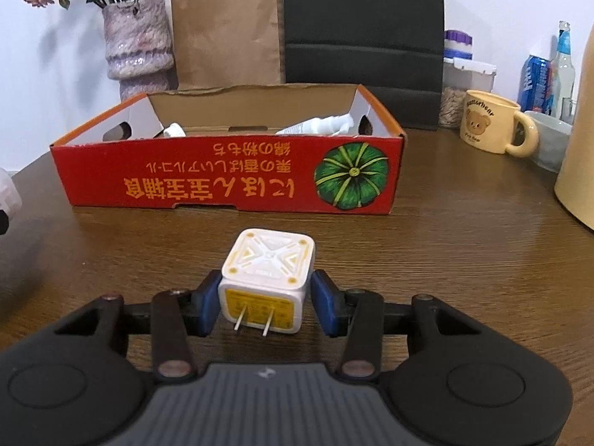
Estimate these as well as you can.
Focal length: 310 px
<question>If the photo were rotated 180 degrees, would the white plug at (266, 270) be to the right or left of the yellow mug?</question>
<answer>right</answer>
<question>In 'the yellow mug is ___ the camera than the white plug', which phrase, closer to or farther from, would make the sentence right?</question>
<answer>farther from</answer>
<question>If image x increased to the left instead, would the x of the white plug minus the x of the yellow mug be positive or negative?</question>
<answer>positive</answer>
<question>Suppose a haze effect is added that grows stronger toward the bottom of the picture; which of the yellow mug or the white plug looks hazier?</question>
<answer>the white plug</answer>
<question>Cropping slivers off the image's upper edge, which object is lost sooner, the yellow mug or the white plug?</question>
<answer>the yellow mug</answer>
<question>Would the yellow mug need a longer hook than the white plug to pull it in to the camera?</question>
<answer>yes</answer>
